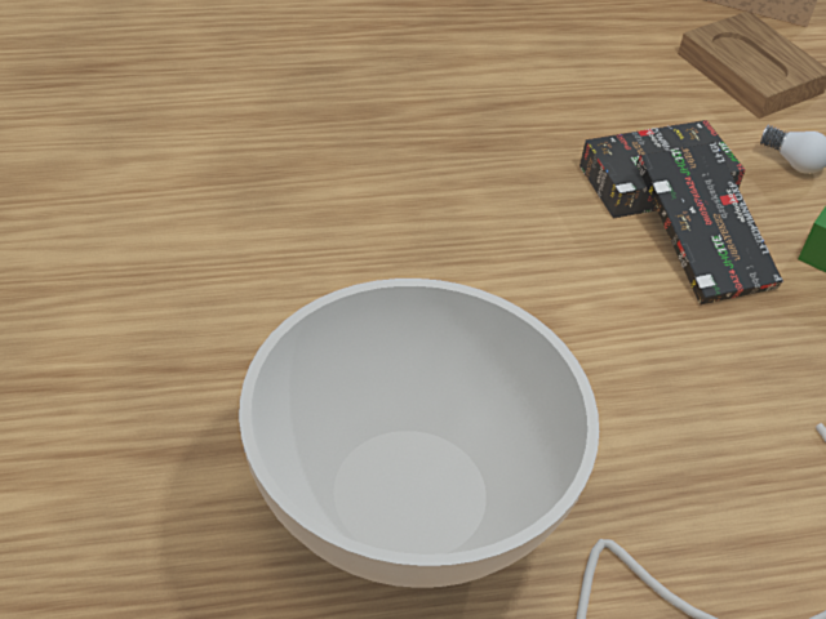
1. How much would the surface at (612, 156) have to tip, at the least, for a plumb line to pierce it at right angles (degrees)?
0°
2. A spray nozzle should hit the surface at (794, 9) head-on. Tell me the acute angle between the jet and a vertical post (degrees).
90°
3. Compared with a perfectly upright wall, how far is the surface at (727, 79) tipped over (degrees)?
0°
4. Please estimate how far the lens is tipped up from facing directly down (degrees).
43°
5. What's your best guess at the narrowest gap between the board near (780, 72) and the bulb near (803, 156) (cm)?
2.3 cm
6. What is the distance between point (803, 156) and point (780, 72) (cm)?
7.9 cm
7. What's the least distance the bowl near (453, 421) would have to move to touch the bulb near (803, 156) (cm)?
23.5 cm
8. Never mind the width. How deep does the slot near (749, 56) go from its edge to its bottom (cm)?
0.3 cm
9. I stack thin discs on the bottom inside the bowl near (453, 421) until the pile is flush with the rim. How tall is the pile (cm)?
5.5 cm
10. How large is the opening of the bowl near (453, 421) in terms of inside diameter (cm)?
12.1 cm
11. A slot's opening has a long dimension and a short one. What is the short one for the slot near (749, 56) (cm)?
2.6 cm
